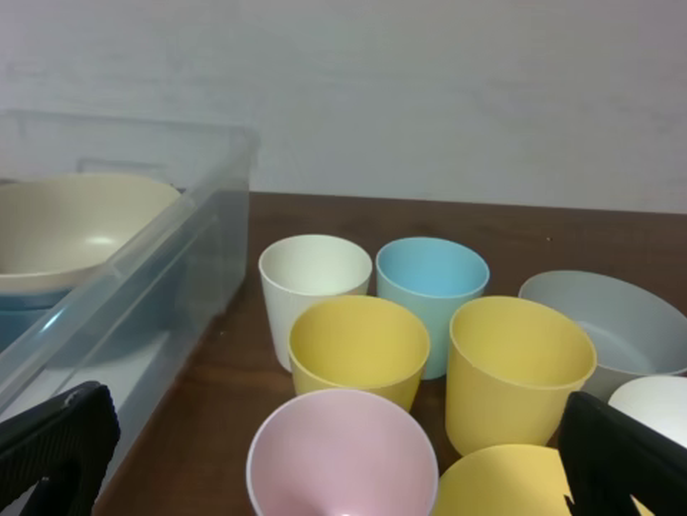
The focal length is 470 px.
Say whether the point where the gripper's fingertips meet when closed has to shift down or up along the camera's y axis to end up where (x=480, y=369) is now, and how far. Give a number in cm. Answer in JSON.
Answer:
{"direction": "down", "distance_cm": 2.1}

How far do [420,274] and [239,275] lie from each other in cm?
16.8

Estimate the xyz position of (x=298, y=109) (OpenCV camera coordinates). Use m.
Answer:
(-0.055, -0.178, 0.557)

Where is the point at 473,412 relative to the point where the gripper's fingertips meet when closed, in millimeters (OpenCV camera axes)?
(73, 49, 159)

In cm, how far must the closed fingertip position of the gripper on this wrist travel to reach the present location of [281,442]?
12.3

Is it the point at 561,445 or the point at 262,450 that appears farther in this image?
the point at 262,450

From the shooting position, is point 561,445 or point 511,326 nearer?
point 561,445

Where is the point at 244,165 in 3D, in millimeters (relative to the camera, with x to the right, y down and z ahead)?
(-78, -73, 363)

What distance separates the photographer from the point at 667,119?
0.546 m

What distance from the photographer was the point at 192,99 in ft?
1.820

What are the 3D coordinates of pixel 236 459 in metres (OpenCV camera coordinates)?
(-0.064, 0.121, 0.277)

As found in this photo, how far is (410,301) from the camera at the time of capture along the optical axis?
0.957 feet

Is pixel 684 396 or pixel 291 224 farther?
pixel 291 224

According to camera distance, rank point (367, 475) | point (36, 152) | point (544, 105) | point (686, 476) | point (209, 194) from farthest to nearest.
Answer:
point (544, 105), point (36, 152), point (209, 194), point (367, 475), point (686, 476)

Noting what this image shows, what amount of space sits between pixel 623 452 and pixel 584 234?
53.4 centimetres

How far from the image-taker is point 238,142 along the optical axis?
39.6cm

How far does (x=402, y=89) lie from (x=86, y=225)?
36.7cm

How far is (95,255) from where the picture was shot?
0.394 metres

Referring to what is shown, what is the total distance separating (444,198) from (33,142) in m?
0.460

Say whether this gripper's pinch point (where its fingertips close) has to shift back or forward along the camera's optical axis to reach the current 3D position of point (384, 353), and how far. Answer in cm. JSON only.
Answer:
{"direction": "forward", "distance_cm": 19.2}

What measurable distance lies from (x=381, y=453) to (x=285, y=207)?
406mm

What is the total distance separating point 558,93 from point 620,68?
6.7cm

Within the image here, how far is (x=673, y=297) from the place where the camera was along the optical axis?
442mm

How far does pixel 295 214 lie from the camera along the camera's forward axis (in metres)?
0.569

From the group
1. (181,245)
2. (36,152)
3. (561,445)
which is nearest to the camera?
(561,445)

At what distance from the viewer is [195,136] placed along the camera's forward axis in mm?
399

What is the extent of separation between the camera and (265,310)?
1.317 feet
